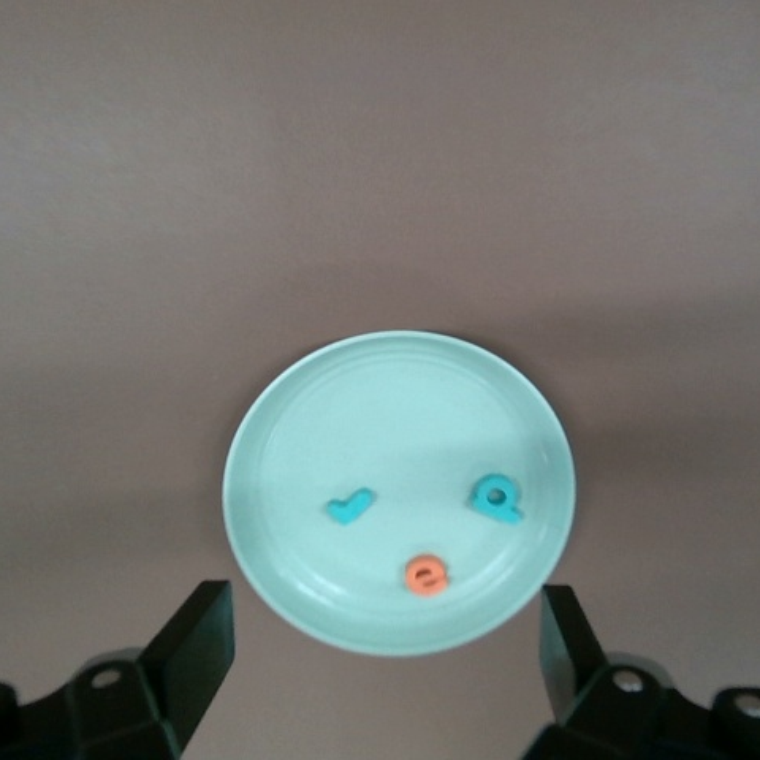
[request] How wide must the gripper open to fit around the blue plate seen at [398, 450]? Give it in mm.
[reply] Something like 197 mm.
